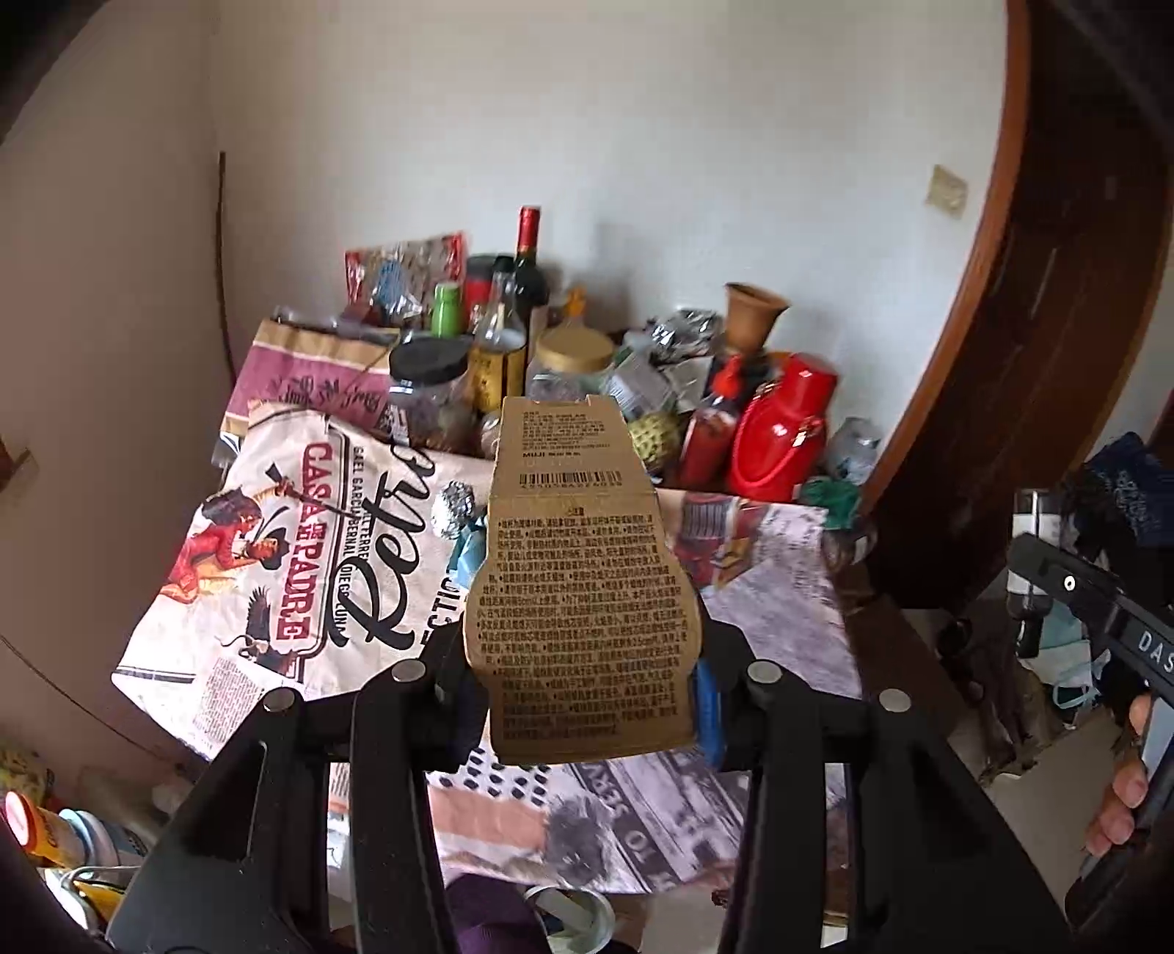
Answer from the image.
(1) What's the actual width across the flat brown cardboard sleeve seen at 580,580? In millimeters, please.
Solution: 46 millimetres
(2) The foil ball seen at 451,511 is how far from the flat brown cardboard sleeve seen at 580,580? In millimeters, please.
Solution: 365 millimetres
(3) What's the z-distance of the foil ball seen at 451,511 from the camera? In millimeters, please.
Solution: 433 millimetres
